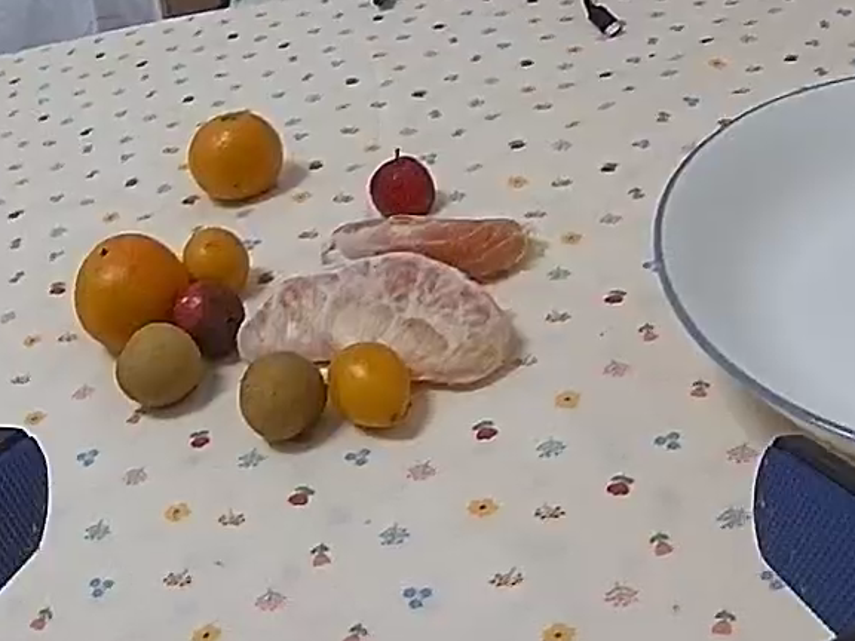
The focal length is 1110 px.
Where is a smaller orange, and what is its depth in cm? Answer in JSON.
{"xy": [235, 156], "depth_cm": 45.7}
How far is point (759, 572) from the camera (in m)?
0.251
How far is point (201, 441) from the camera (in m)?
0.335
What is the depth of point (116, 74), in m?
0.637
